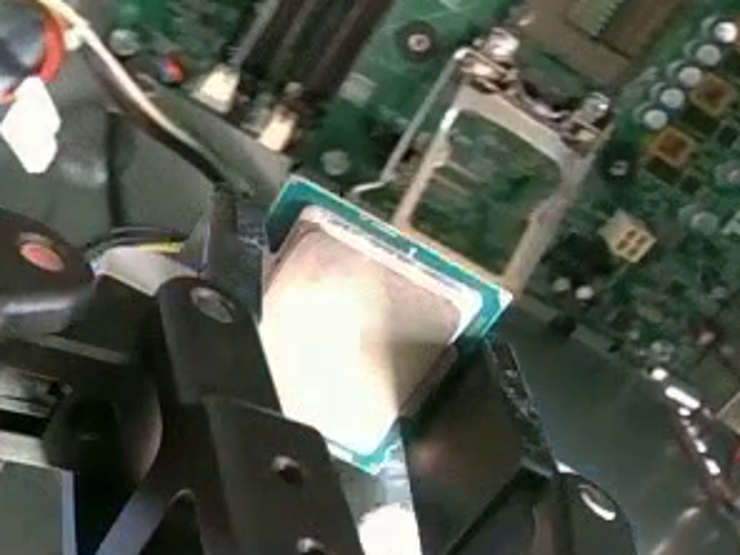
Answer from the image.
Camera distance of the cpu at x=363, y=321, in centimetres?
15.1
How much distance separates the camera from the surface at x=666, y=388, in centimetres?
36.8
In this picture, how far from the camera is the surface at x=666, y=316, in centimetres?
34.4
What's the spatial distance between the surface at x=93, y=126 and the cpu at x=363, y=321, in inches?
7.4
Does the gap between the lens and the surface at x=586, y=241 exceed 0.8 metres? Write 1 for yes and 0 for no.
0
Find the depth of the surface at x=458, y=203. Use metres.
0.321
